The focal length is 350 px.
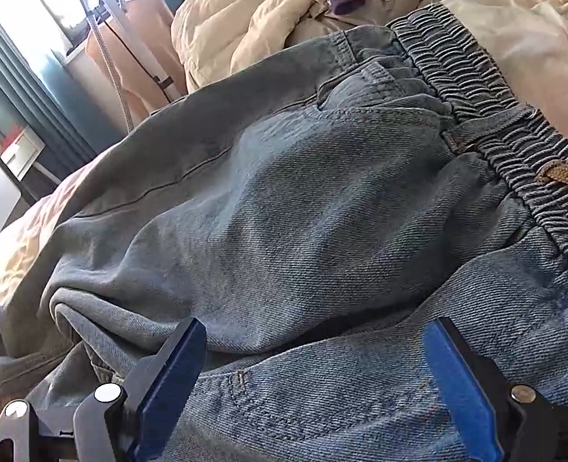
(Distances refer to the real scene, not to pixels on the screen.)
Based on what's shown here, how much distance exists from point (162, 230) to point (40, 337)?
0.17 metres

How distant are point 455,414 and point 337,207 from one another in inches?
4.09

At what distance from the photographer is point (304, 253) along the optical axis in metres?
0.16

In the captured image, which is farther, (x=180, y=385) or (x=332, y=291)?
(x=332, y=291)

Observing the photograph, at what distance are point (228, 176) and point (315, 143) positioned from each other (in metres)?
0.09

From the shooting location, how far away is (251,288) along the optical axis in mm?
172

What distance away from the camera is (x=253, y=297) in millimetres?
169

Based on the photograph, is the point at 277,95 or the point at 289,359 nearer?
the point at 289,359

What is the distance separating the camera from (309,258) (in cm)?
15.3

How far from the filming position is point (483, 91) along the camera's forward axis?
0.17 meters

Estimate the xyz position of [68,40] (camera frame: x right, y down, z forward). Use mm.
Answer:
(-1076, -913, 1289)

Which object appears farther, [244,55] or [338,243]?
[244,55]

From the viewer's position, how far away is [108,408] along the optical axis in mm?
66

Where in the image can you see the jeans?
[305, 209]

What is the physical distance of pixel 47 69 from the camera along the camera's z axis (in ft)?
4.00

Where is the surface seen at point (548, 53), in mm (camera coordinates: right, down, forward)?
(195, -134, 181)

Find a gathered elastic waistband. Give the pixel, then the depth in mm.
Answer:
(494, 111), 159 mm

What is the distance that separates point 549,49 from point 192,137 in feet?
0.98

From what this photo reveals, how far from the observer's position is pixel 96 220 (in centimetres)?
28.7
